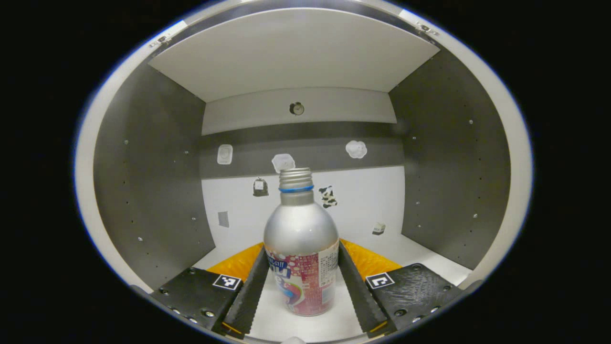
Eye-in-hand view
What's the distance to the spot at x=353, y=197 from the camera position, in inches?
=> 12.0 inches.
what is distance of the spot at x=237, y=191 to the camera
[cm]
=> 30.0 centimeters.
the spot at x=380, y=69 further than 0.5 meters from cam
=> No.
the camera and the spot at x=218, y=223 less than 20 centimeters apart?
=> No.
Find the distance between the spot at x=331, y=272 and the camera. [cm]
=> 9.7 centimeters.
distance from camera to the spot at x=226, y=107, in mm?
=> 297 millimeters.
